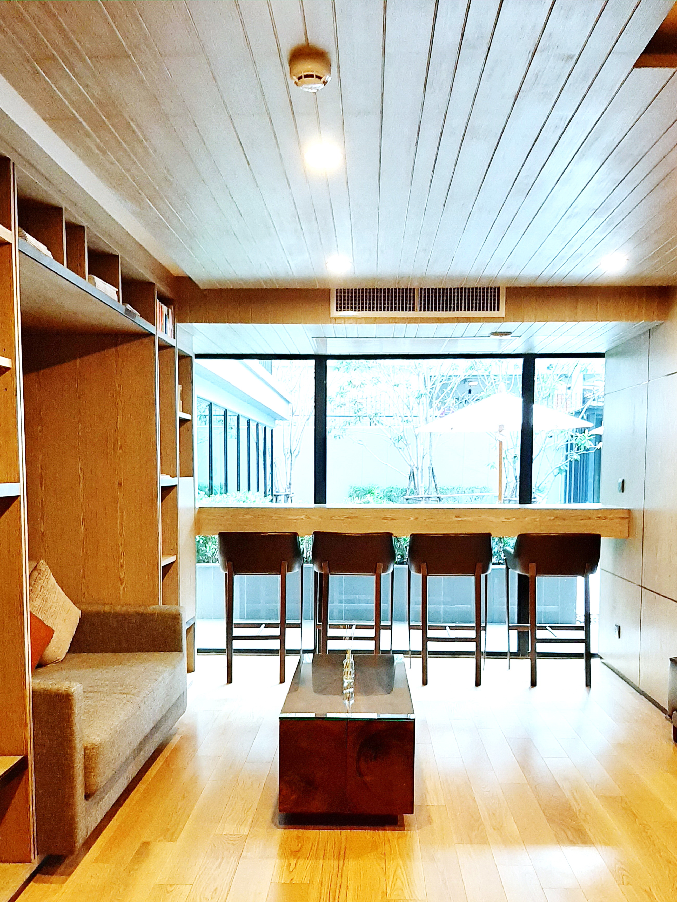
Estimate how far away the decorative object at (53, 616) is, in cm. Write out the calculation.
Edges: (43, 560), (48, 664)
Actual size ~ 50.5 cm
Size in the image = sqrt((48 - 43)**2 + (664 - 560)**2) = 104 px
Focal length ~ 790 px
Distance from the camera = focal length * actual size / size in the image = 790 * 50.5 / 104 = 383.6 cm
